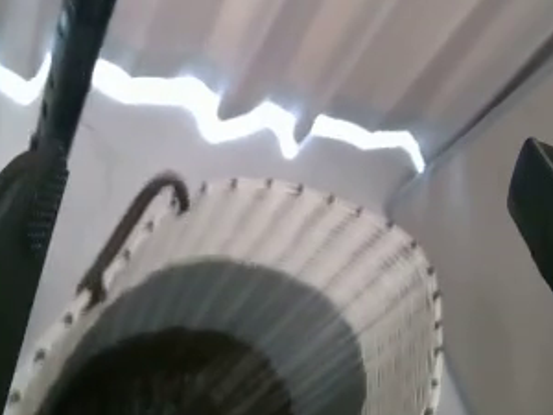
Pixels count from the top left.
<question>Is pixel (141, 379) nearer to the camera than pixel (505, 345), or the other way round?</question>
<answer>pixel (141, 379)</answer>
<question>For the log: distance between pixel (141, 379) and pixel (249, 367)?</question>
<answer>14.9 cm</answer>
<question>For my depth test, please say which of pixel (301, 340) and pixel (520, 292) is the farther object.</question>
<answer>pixel (520, 292)</answer>
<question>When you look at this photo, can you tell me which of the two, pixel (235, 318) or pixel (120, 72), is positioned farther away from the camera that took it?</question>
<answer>pixel (120, 72)</answer>
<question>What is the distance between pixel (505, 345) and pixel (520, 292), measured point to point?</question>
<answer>10.2 cm</answer>
